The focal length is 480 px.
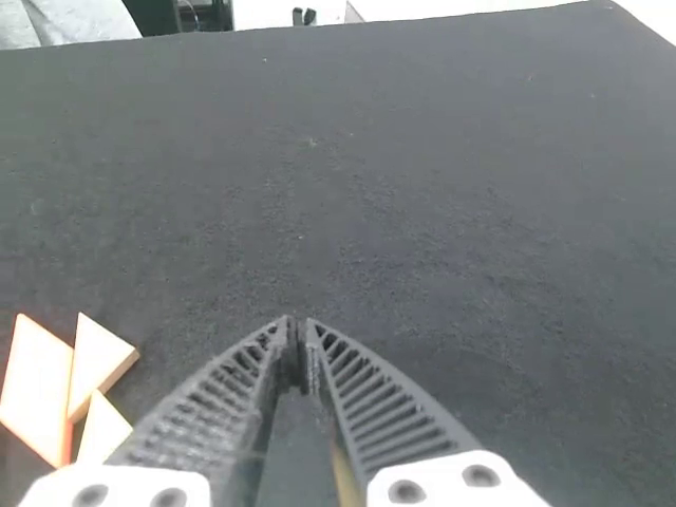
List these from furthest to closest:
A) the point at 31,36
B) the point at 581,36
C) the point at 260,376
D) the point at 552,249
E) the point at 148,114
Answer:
the point at 31,36 → the point at 581,36 → the point at 148,114 → the point at 552,249 → the point at 260,376

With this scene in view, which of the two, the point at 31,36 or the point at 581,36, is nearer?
the point at 581,36

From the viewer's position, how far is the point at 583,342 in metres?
0.203

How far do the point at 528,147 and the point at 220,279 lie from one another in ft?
0.616

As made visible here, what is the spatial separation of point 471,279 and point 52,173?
0.230 metres

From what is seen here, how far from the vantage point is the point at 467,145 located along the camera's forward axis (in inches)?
10.94

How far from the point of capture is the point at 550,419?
183 mm

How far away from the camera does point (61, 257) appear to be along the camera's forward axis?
23.1 cm

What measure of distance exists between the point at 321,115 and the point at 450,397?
0.183 m

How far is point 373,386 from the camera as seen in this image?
10.1 centimetres

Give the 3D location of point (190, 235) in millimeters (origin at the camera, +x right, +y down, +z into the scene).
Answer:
(-70, -5, 239)

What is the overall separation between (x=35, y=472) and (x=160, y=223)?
0.390 ft

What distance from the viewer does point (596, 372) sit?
0.639 ft

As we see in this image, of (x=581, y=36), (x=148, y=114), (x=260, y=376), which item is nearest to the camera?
(x=260, y=376)

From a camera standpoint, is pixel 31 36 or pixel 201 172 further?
pixel 31 36

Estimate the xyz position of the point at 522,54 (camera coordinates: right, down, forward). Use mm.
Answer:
(132, -133, 334)

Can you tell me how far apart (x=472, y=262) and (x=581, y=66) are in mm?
191

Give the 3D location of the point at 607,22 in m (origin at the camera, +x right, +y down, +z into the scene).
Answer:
(0.206, -0.166, 0.358)

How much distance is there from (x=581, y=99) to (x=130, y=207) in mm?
276

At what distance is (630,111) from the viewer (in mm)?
295

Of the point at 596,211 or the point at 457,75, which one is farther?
the point at 457,75

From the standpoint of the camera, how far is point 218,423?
0.088 m

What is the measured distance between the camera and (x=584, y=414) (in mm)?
184
